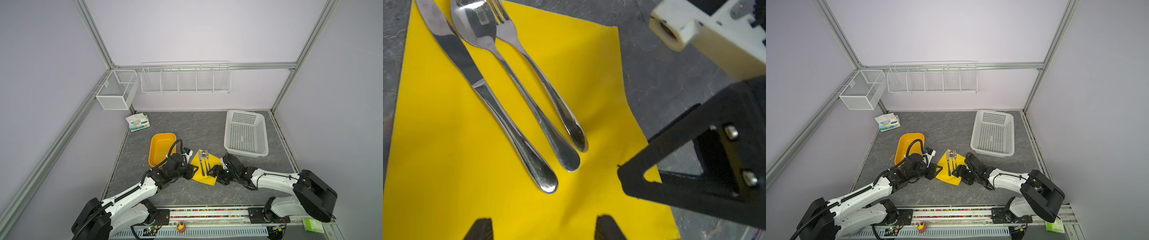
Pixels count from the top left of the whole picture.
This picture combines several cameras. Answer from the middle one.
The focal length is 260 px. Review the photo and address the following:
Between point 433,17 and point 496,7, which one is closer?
point 433,17

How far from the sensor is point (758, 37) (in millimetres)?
170

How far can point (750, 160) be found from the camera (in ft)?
0.461

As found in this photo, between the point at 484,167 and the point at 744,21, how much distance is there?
0.194 meters

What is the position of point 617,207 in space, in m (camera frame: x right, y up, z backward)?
(0.034, -0.068, -0.242)

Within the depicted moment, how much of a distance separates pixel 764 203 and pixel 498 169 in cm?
15.2

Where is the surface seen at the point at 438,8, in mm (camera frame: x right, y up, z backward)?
(-109, 83, -188)

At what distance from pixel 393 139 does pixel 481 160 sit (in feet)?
0.195

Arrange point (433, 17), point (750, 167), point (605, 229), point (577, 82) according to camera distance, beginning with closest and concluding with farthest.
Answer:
point (605, 229)
point (750, 167)
point (433, 17)
point (577, 82)

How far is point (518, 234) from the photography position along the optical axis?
192 mm

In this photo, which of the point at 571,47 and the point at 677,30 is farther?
the point at 571,47

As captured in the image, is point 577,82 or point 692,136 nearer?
point 692,136

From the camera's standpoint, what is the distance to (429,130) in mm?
172

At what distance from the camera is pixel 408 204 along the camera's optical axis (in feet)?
0.522

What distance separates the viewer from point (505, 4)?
22.1cm

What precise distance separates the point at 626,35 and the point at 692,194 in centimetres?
18.7

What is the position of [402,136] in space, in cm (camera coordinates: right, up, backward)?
(-11.5, -1.0, -16.3)

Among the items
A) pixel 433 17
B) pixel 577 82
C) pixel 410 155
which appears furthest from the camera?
pixel 577 82

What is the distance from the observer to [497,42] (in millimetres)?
210

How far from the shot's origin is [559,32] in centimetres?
24.7

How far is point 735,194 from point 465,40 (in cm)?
19.7

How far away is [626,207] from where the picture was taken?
0.810ft
